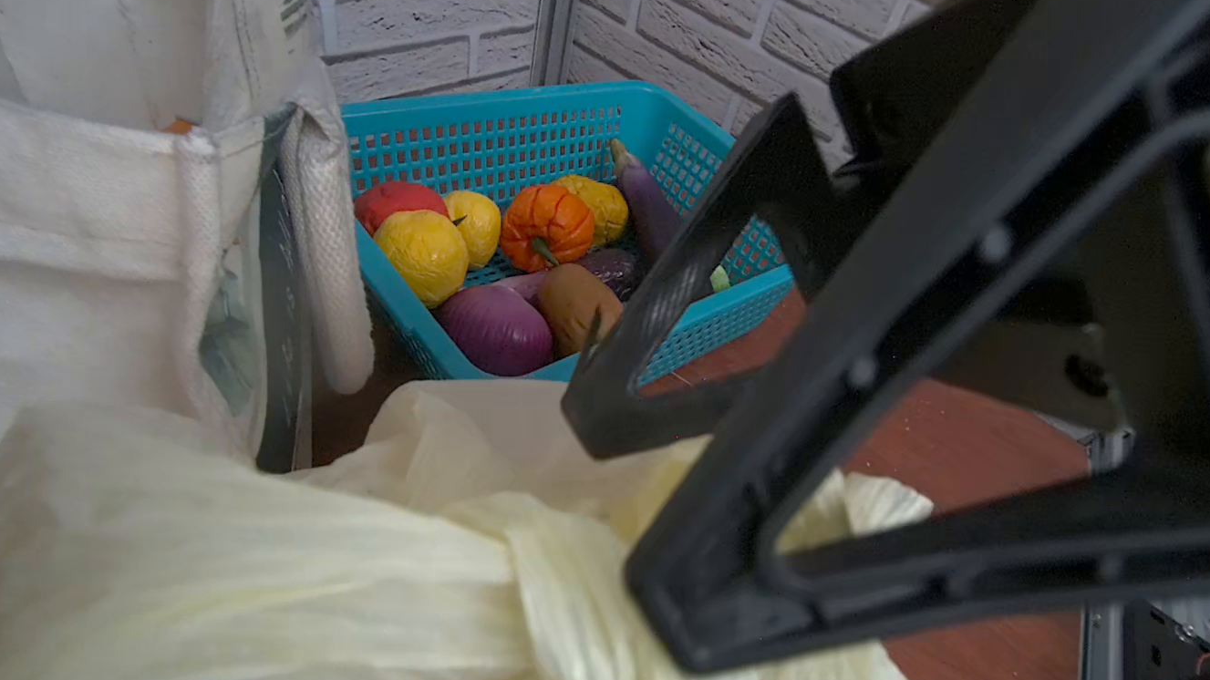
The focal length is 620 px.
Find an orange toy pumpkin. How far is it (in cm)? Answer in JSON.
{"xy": [550, 220], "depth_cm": 48.4}
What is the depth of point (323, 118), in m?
0.174
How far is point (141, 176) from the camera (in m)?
0.131
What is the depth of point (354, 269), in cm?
21.1
